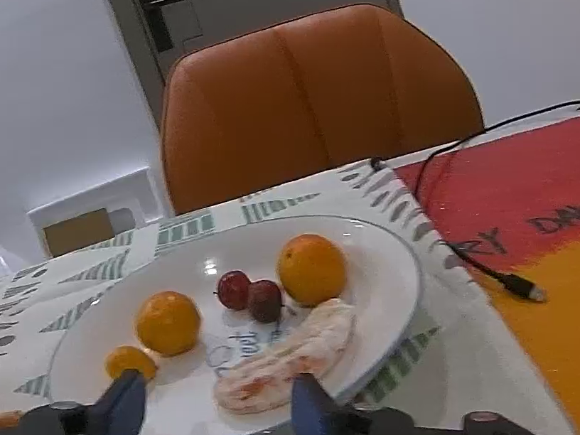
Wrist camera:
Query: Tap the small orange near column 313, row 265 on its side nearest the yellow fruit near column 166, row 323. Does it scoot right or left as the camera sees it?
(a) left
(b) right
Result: b
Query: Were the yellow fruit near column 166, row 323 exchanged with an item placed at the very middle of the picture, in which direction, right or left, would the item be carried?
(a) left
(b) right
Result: a
